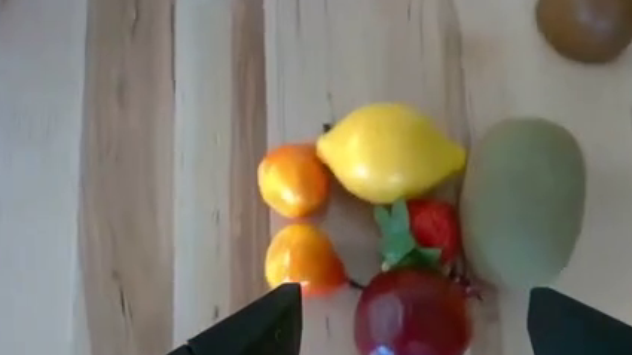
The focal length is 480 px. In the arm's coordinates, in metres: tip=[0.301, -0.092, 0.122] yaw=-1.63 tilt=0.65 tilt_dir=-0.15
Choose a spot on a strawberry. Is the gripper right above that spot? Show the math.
Strawberry: at (434, 229)
Where the gripper would land: (390, 340)
Offset right in the image: about 0.019 m
Offset up in the image: about 0.044 m
Image right, in the arm's axes = (cos(yaw), sin(yaw)) = (cos(-1.63), sin(-1.63)) = (-0.059, -0.998)
Image up, in the arm's axes = (-sin(yaw), cos(yaw)) = (0.998, -0.059)
Move = offset right * image right + offset up * image up = 0.019 * (-0.059, -0.998) + 0.044 * (0.998, -0.059) = (0.043, -0.022) m
Goal = tip + move = (0.301, -0.092) + (0.043, -0.022) = (0.344, -0.114) m
Length of the move = sqrt(0.043^2 + (-0.022)^2) = 0.048 m
Lined up (within 0.02 m)? 0.048 >= 0.02, so no
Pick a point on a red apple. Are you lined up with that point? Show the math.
Red apple: at (411, 326)
Where the gripper would land: (390, 340)
Offset right in the image: about 0.008 m
Offset up in the image: about 0.004 m
Image right, in the arm's axes = (cos(yaw), sin(yaw)) = (cos(-1.63), sin(-1.63)) = (-0.059, -0.998)
Image up, in the arm's axes = (-sin(yaw), cos(yaw)) = (0.998, -0.059)
Move = offset right * image right + offset up * image up = 0.008 * (-0.059, -0.998) + 0.004 * (0.998, -0.059) = (0.004, -0.008) m
Goal = tip + move = (0.301, -0.092) + (0.004, -0.008) = (0.305, -0.100) m
Length of the move = sqrt(0.004^2 + (-0.008)^2) = 0.009 m
Lined up (within 0.02 m)? 0.009 < 0.02, so yes
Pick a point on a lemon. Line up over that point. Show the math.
Lemon: at (391, 150)
Where the gripper would land: (390, 340)
Offset right in the image: about 0.002 m
Offset up in the image: about 0.074 m
Image right, in the arm's axes = (cos(yaw), sin(yaw)) = (cos(-1.63), sin(-1.63)) = (-0.059, -0.998)
Image up, in the arm's axes = (-sin(yaw), cos(yaw)) = (0.998, -0.059)
Move = offset right * image right + offset up * image up = 0.002 * (-0.059, -0.998) + 0.074 * (0.998, -0.059) = (0.074, -0.006) m
Goal = tip + move = (0.301, -0.092) + (0.074, -0.006) = (0.375, -0.098) m
Length of the move = sqrt(0.074^2 + (-0.006)^2) = 0.074 m
Lined up already (within 0.02 m)? 0.074 >= 0.02, so no
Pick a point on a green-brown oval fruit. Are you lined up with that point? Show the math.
Green-brown oval fruit: at (522, 204)
Where the gripper would land: (390, 340)
Offset right in the image: about 0.050 m
Offset up in the image: about 0.050 m
Image right, in the arm's axes = (cos(yaw), sin(yaw)) = (cos(-1.63), sin(-1.63)) = (-0.059, -0.998)
Image up, in the arm's axes = (-sin(yaw), cos(yaw)) = (0.998, -0.059)
Move = offset right * image right + offset up * image up = 0.050 * (-0.059, -0.998) + 0.050 * (0.998, -0.059) = (0.047, -0.053) m
Goal = tip + move = (0.301, -0.092) + (0.047, -0.053) = (0.348, -0.145) m
Length of the move = sqrt(0.047^2 + (-0.053)^2) = 0.071 m
Lined up (within 0.02 m)? 0.071 >= 0.02, so no
